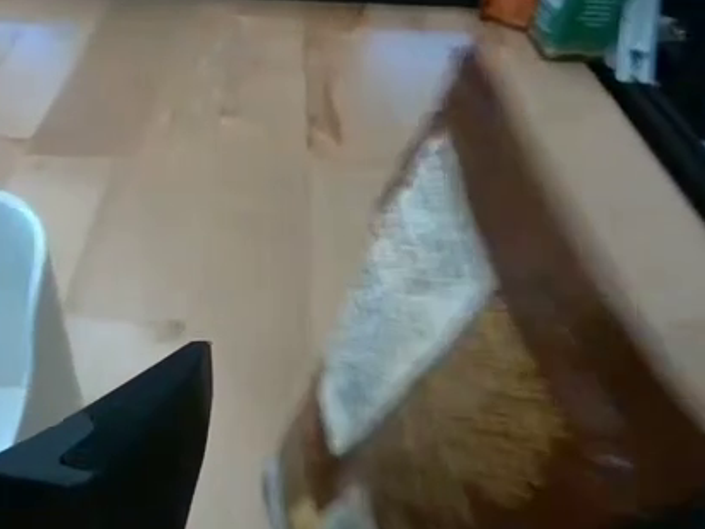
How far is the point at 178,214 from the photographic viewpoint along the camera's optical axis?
0.784ft

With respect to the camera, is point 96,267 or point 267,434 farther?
point 96,267

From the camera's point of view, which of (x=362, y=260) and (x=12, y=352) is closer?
(x=12, y=352)

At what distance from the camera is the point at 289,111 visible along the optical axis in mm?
307

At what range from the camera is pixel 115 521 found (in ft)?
0.20

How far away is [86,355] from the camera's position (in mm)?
183

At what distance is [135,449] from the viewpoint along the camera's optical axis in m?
0.07

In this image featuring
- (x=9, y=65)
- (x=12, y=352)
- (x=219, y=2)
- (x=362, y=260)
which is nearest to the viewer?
(x=12, y=352)

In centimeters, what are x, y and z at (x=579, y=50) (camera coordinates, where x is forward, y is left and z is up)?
(38.0, -14.6, 13.9)

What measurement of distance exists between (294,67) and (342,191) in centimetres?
12.4

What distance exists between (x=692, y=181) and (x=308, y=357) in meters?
0.23

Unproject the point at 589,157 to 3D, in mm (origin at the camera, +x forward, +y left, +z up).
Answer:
(309, -124, 56)

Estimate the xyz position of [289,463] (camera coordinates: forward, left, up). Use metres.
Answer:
(0.156, 0.018, -0.057)

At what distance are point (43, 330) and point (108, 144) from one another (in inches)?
7.29

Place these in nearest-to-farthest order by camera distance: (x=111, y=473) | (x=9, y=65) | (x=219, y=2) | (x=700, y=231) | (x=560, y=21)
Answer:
(x=111, y=473) → (x=700, y=231) → (x=9, y=65) → (x=560, y=21) → (x=219, y=2)

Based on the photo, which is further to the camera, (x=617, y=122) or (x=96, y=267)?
(x=617, y=122)

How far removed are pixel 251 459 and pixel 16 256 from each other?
0.09 metres

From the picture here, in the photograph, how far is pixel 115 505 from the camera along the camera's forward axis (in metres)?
0.06

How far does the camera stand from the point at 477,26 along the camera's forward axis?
1.355ft

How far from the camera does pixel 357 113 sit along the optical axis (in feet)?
1.03

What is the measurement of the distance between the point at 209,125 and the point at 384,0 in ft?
0.69

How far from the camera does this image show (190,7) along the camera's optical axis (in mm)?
388

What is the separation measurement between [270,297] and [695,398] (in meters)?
0.16
